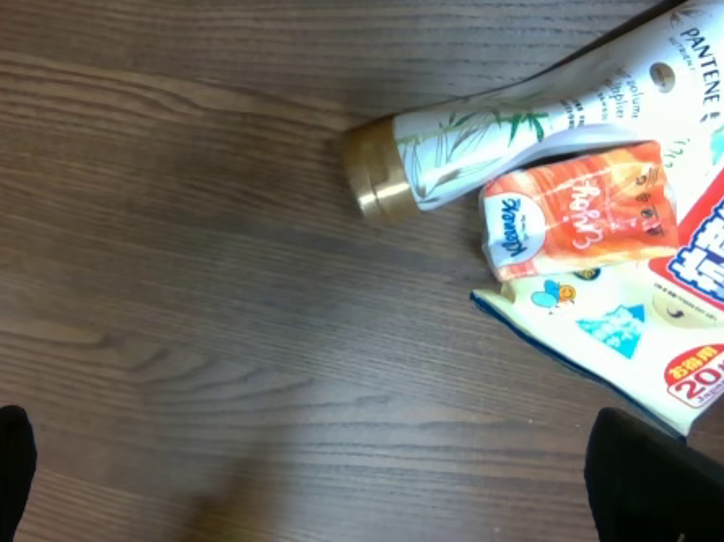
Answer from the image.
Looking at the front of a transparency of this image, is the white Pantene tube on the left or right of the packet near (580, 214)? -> right
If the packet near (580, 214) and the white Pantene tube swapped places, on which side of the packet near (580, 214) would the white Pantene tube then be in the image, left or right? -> left
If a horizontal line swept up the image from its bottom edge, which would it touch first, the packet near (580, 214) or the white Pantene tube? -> the packet
